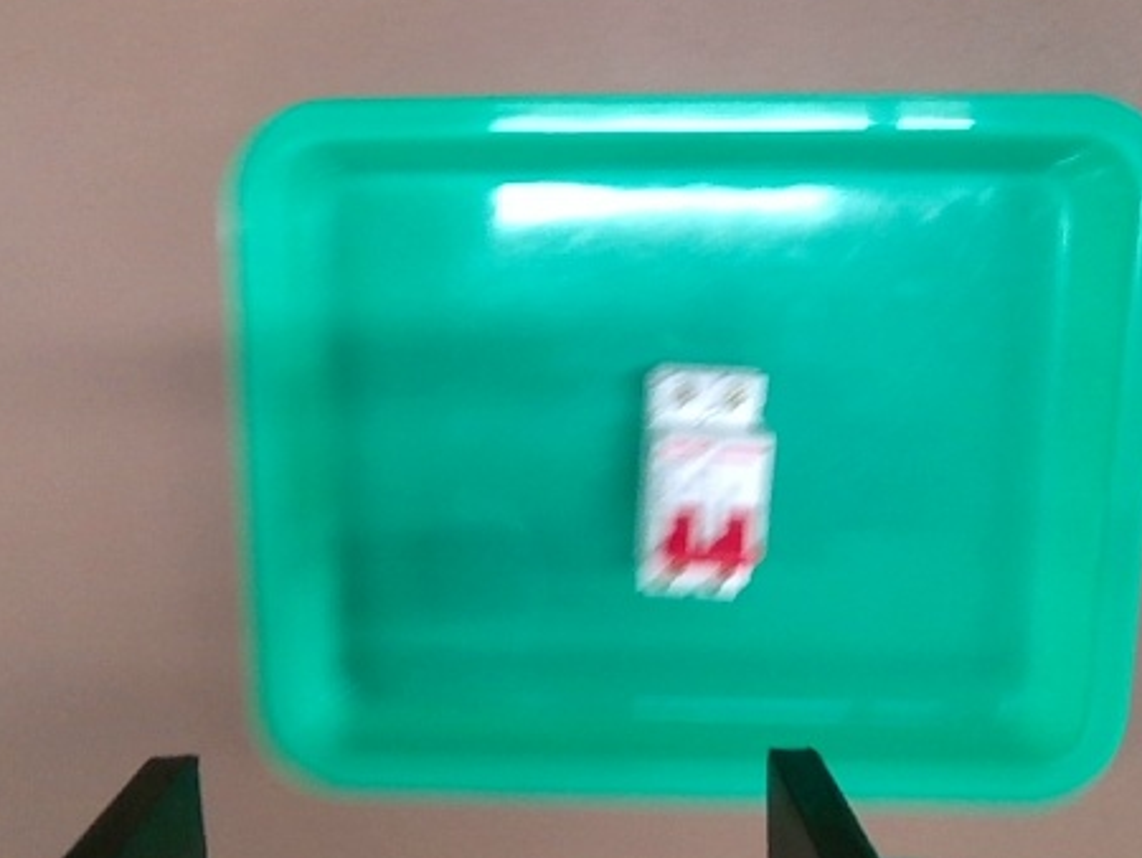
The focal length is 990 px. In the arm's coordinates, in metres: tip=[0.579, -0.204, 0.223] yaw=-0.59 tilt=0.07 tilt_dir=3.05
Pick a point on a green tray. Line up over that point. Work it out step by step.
Green tray: at (468, 275)
Where the gripper would land: (550, 477)
Offset right in the image: about -0.031 m
Offset up in the image: about 0.080 m
Image right, in the arm's axes = (cos(yaw), sin(yaw)) = (cos(-0.59), sin(-0.59)) = (0.831, -0.556)
Image up, in the arm's axes = (-sin(yaw), cos(yaw)) = (0.556, 0.831)
Move = offset right * image right + offset up * image up = -0.031 * (0.831, -0.556) + 0.080 * (0.556, 0.831) = (0.019, 0.084) m
Goal = tip + move = (0.579, -0.204) + (0.019, 0.084) = (0.598, -0.120) m
Length of the move = sqrt(0.019^2 + 0.084^2) = 0.086 m
Lined up already (within 0.02 m)? 0.086 >= 0.02, so no
